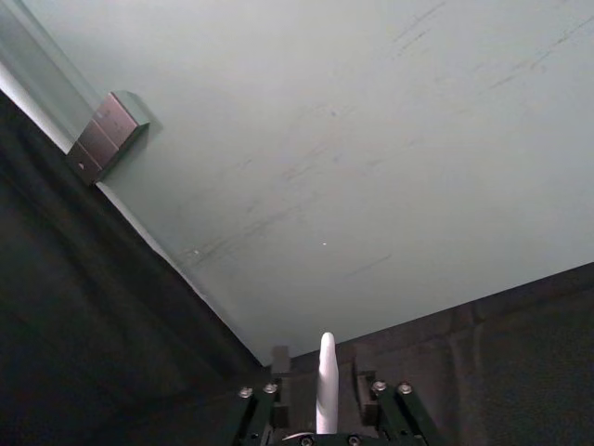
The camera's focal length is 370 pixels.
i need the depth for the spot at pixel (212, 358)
Approx. 98.6 cm.

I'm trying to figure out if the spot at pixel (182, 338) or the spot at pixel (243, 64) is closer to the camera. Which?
The spot at pixel (243, 64).

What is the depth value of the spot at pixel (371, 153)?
Approx. 67.4 cm.

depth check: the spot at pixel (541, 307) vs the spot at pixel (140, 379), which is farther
The spot at pixel (140, 379).

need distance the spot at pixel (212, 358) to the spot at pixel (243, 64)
Approx. 74.0 cm.

